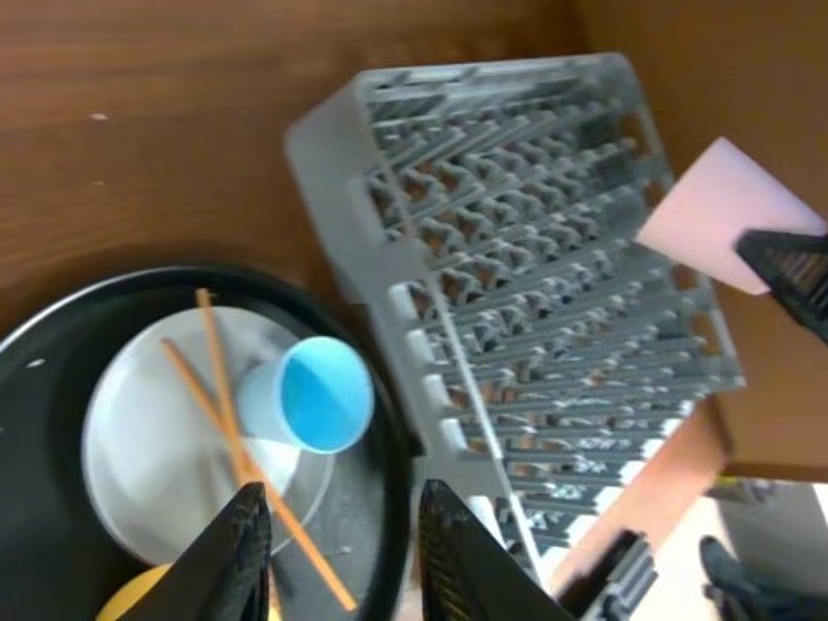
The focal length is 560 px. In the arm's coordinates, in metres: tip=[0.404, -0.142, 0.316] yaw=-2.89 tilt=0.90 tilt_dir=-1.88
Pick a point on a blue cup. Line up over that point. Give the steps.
Blue cup: pixel (307, 390)
Where the gripper would land: (59, 473)
Error right in the image ≈ 0.151 m
Error up in the image ≈ 0.060 m
Image right, in the arm's axes = (cos(yaw), sin(yaw)) = (cos(-2.89), sin(-2.89)) = (-0.969, -0.249)
Image up, in the arm's axes = (-sin(yaw), cos(yaw)) = (0.249, -0.969)
Move = error right × image right + error up × image up = 0.151 × (-0.969, -0.249) + 0.060 × (0.249, -0.969) = (-0.131, -0.096) m
Target = tip + move = (0.404, -0.142) + (-0.131, -0.096) = (0.273, -0.238) m
Distance to move = √((-0.131)² + (-0.096)²) = 0.162 m
Already lined up (within 0.02 m)? 0.162 ≥ 0.02, so no
